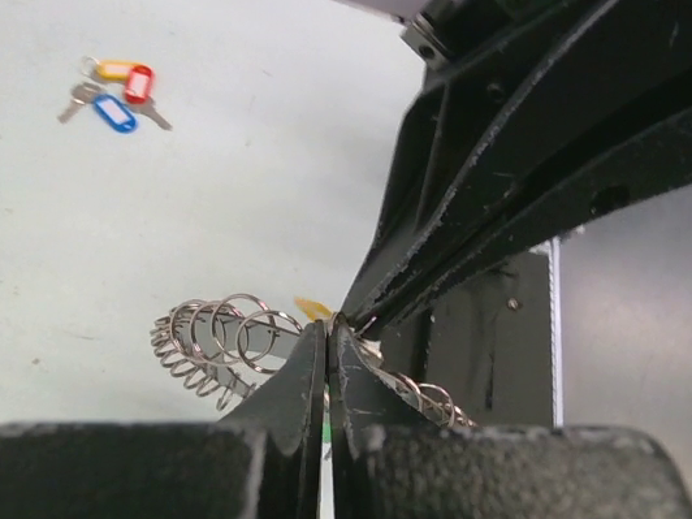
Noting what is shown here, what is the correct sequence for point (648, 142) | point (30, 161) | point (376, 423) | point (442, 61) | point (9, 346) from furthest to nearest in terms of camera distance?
point (30, 161) > point (9, 346) > point (442, 61) > point (648, 142) > point (376, 423)

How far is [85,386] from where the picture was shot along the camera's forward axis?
0.356 metres

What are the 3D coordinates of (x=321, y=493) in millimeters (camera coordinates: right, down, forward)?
(-4, 41, 88)

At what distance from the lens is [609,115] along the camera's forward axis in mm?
111

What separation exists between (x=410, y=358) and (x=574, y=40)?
0.359 metres

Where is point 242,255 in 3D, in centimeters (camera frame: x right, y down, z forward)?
(-9.0, -0.3, 44.1)

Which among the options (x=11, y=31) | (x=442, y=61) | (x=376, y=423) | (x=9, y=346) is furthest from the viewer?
(x=11, y=31)

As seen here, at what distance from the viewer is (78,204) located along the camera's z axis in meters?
0.424

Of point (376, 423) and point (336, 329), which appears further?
point (336, 329)

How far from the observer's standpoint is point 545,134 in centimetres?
11.8

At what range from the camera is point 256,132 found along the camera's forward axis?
0.513 metres

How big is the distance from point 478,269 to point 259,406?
7.6 cm

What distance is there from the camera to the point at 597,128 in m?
0.114

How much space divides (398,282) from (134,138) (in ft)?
1.339

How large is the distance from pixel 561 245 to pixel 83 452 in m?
0.563

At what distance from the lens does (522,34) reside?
0.126m

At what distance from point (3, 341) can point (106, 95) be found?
24.9cm

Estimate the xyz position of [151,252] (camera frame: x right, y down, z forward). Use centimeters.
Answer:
(-16.3, -0.5, 42.0)

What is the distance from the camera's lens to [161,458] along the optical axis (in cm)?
3.3

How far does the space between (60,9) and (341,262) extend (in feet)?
1.312

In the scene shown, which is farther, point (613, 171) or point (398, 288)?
point (398, 288)

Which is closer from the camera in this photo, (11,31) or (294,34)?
(11,31)

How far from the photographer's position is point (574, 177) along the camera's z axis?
0.122m
